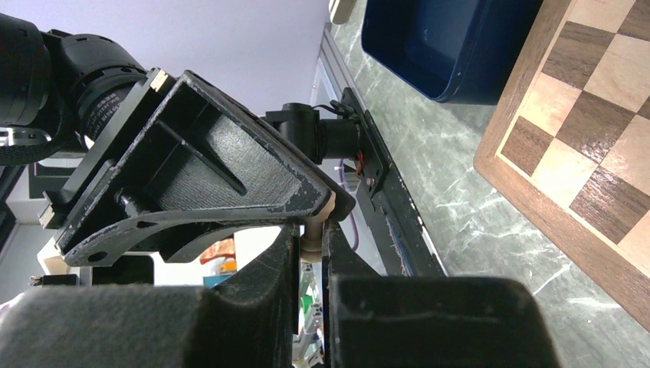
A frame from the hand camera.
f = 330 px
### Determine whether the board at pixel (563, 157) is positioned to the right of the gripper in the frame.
yes

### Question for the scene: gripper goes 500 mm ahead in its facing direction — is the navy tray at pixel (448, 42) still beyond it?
no

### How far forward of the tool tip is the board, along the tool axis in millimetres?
It's 57 mm.

